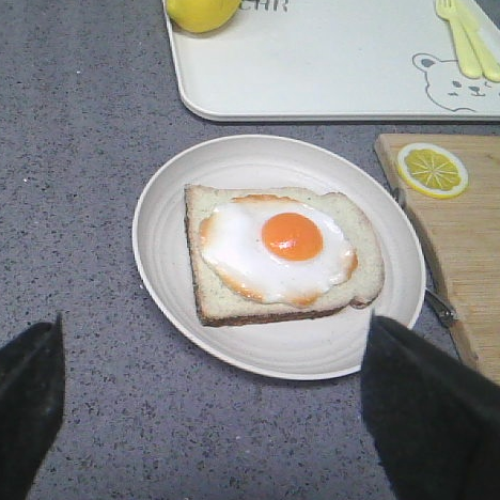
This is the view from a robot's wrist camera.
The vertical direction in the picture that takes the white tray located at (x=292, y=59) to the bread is down.
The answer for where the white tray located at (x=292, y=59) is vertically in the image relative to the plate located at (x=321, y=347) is up.
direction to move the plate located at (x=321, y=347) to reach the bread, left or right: left
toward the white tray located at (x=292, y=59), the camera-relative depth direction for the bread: farther
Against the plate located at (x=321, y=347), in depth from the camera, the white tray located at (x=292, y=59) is farther.
